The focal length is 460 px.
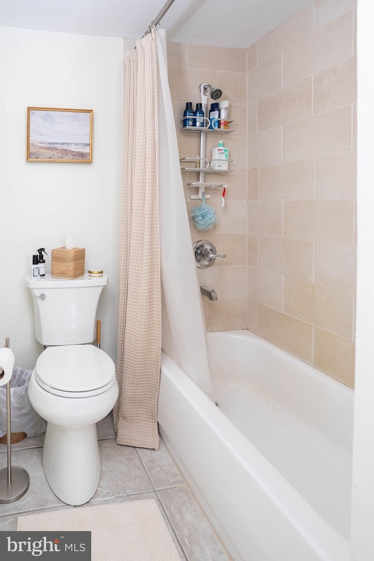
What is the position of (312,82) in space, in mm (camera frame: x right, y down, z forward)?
(614, -970, 2275)

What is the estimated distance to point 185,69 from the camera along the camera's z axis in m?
2.81

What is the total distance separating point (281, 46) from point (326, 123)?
66 centimetres

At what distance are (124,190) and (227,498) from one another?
5.42ft

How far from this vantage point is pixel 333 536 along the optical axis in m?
1.20

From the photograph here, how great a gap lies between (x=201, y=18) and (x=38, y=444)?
7.93ft

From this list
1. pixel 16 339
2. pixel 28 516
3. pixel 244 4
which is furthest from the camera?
pixel 16 339

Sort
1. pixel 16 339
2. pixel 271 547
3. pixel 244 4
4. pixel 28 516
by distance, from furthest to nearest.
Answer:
pixel 16 339 → pixel 244 4 → pixel 28 516 → pixel 271 547

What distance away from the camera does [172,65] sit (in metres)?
2.79

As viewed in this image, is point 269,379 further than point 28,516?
Yes

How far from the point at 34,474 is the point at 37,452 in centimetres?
22

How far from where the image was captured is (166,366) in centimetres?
245

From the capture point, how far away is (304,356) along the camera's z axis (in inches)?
95.3

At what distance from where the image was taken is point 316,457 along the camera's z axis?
2.07 m

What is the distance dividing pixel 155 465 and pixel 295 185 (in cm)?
160

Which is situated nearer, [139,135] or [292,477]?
[292,477]

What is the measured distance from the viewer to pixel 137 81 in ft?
7.86

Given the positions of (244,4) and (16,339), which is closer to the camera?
(244,4)

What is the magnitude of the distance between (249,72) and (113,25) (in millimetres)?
887

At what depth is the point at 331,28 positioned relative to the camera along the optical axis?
213 centimetres

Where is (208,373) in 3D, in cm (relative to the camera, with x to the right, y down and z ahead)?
(11, 47, 237)

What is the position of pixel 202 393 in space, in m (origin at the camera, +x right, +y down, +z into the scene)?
(0.07, 0.51, 2.09)

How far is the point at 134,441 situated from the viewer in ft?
8.09
